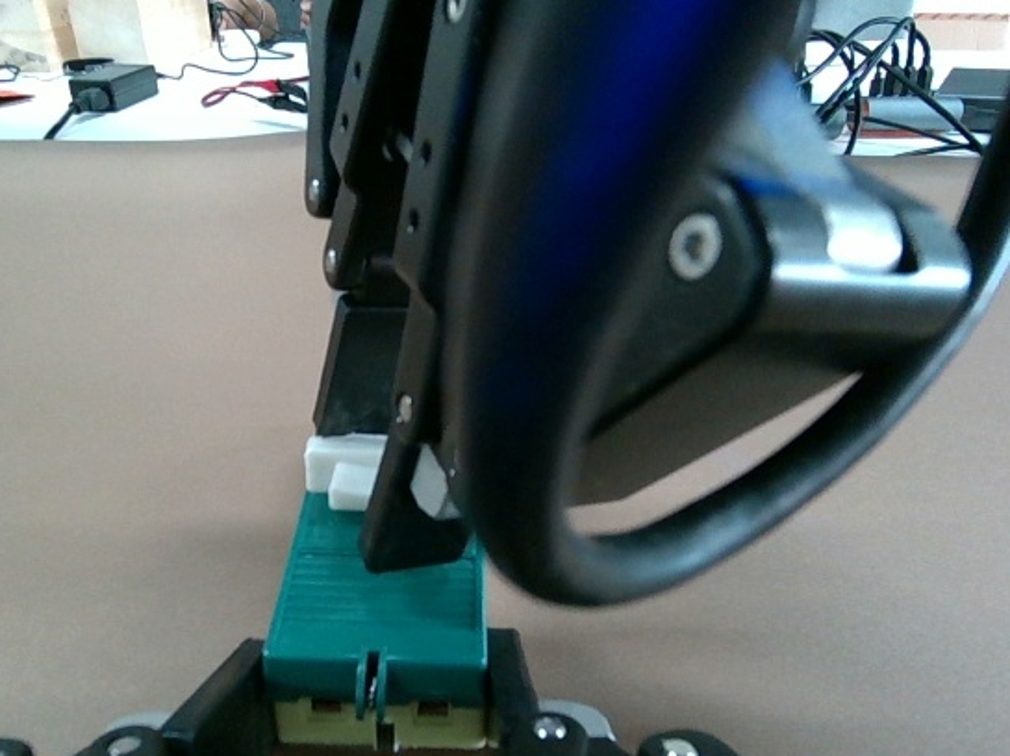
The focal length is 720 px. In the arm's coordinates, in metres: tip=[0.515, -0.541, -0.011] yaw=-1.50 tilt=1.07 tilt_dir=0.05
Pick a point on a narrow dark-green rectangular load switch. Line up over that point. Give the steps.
Narrow dark-green rectangular load switch: pixel (380, 617)
Where the gripper would land: (377, 670)
Error right in the image ≈ 0.002 m
Error up in the image ≈ -0.010 m (measured parallel to the ground, though from here the point appears above the landing spot)
Image right, in the arm's axes = (cos(yaw), sin(yaw)) = (cos(-1.50), sin(-1.50)) = (0.071, -0.997)
Image up, in the arm's axes = (-sin(yaw), cos(yaw)) = (0.997, 0.071)
Move = error right × image right + error up × image up = 0.002 × (0.071, -0.997) + (-0.010) × (0.997, 0.071) = (-0.010, -0.003) m
New position = tip + move = (0.515, -0.541) + (-0.010, -0.003) = (0.505, -0.544) m
Length of the move = √((-0.010)² + (-0.003)²) = 0.010 m
Lined up already (within 0.02 m)? 0.010 < 0.02, so yes
